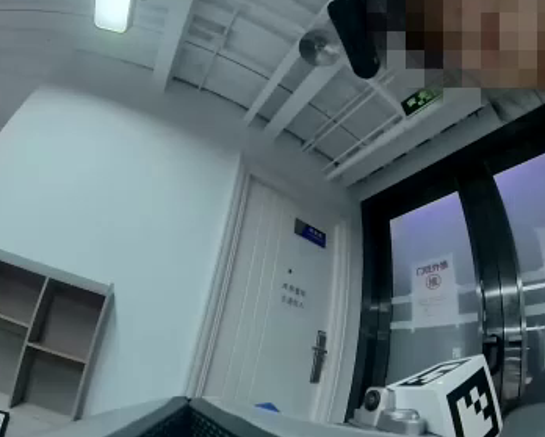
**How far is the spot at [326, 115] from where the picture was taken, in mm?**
1956 millimetres

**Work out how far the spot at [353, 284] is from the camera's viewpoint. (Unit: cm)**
183.4 centimetres

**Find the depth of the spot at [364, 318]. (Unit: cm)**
175.8 centimetres

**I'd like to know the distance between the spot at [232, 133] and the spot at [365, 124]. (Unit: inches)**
41.4 inches

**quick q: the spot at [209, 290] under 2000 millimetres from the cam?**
yes

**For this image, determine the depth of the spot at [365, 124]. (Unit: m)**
1.979 metres

